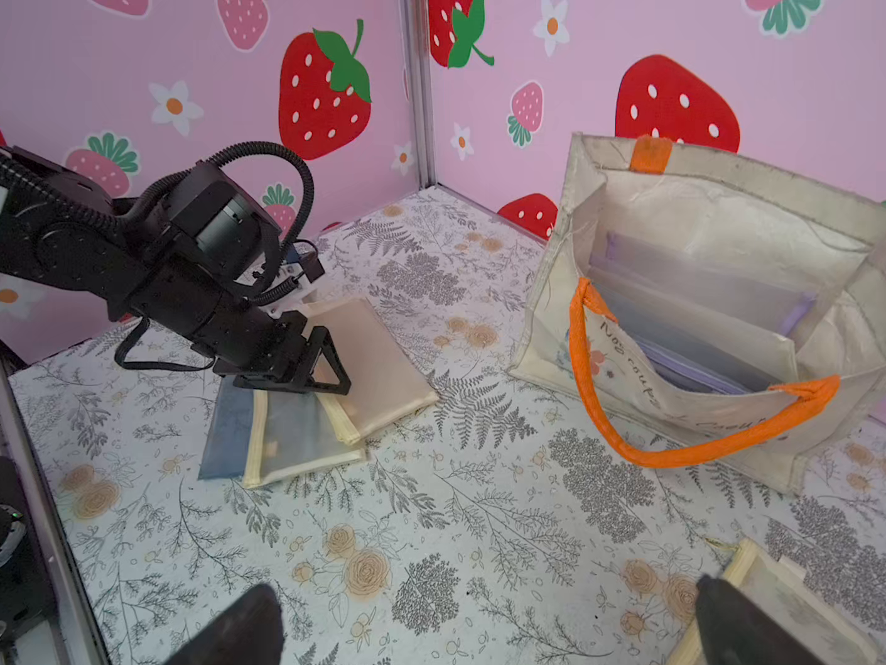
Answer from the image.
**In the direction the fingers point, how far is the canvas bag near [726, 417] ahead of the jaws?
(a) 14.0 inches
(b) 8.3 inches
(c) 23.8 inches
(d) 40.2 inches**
(b)

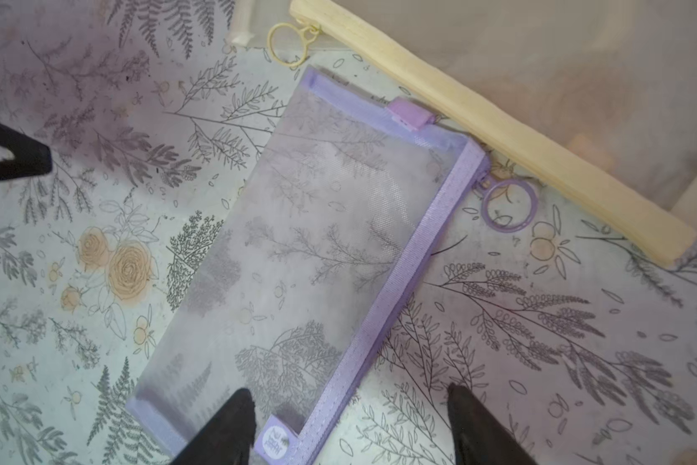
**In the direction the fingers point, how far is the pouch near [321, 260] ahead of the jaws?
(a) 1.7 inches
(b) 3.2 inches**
(b)

